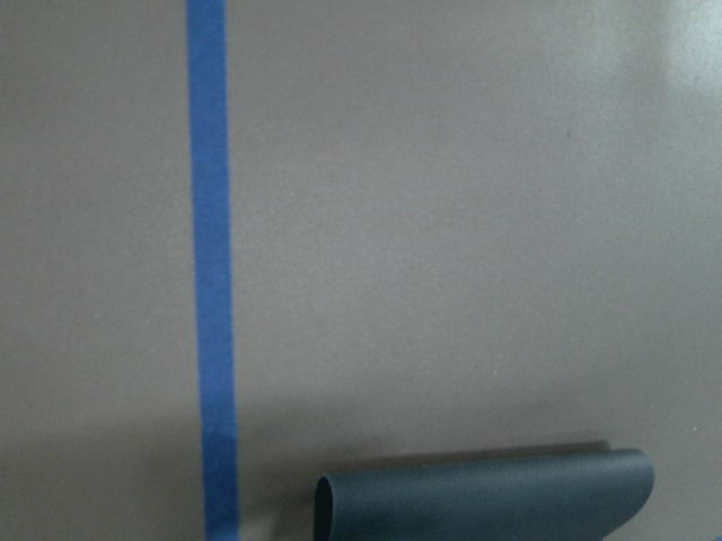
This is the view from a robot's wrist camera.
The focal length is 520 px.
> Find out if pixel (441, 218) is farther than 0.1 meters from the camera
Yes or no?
yes
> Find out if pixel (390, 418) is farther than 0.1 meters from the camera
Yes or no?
yes
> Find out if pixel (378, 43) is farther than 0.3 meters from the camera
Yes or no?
no
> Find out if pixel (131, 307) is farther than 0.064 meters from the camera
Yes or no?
yes
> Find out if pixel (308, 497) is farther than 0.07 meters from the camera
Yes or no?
yes
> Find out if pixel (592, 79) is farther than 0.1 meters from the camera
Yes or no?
yes
